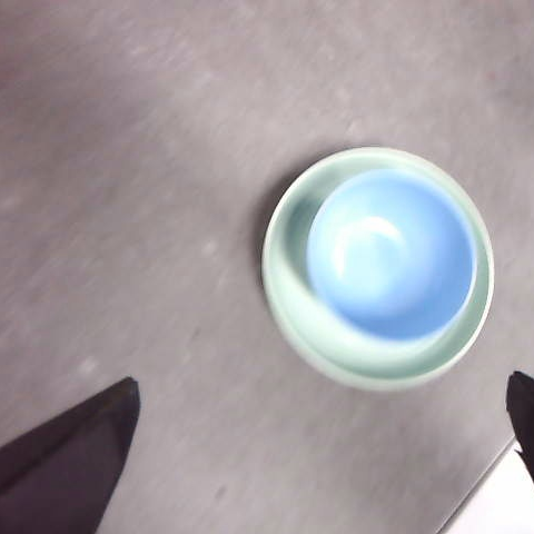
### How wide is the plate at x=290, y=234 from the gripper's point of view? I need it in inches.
~7.9 in

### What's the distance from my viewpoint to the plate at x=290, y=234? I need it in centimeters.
~41.8 cm

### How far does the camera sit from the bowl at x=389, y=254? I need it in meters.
~0.442 m

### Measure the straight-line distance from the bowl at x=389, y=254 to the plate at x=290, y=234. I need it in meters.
~0.090 m

